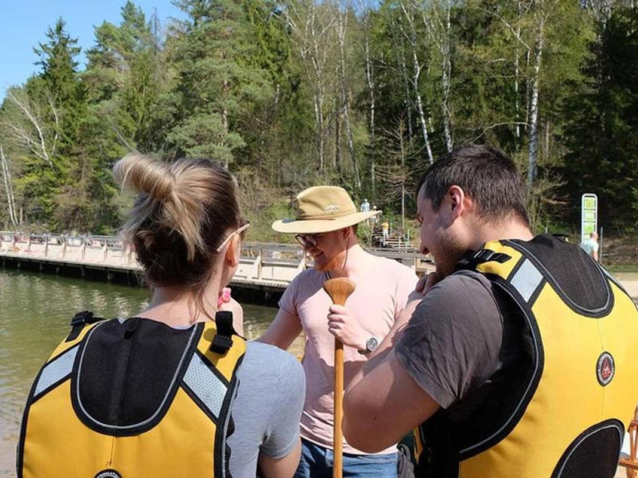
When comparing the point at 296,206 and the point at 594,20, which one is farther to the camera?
the point at 594,20

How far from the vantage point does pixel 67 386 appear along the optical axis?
1288 mm

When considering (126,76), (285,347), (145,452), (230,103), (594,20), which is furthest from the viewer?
(126,76)

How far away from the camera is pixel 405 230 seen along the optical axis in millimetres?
26978

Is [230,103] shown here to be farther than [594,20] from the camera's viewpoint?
Yes

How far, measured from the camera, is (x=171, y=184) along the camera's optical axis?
140cm

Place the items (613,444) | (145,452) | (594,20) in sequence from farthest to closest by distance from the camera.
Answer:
(594,20), (613,444), (145,452)

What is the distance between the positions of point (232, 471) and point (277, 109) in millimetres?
34913

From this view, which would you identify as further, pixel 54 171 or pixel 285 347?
pixel 54 171

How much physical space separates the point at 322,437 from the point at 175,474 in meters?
1.33

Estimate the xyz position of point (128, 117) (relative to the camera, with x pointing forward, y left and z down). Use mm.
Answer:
(41537, 12972, -8271)

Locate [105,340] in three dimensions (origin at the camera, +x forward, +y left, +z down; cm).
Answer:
(130, 46, 22)

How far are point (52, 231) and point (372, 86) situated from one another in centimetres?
2952

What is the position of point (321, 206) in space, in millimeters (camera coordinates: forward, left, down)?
(2730, -12, -148)

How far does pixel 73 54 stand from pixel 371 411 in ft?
189

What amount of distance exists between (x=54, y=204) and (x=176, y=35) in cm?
1608

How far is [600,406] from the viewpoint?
1.43 m

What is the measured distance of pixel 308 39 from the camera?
3094 cm

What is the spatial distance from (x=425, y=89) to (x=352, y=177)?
19.7 feet

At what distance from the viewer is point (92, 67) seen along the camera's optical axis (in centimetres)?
4856

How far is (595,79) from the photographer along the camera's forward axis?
1006 inches

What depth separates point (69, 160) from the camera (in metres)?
46.8

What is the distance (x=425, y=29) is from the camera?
27.9m
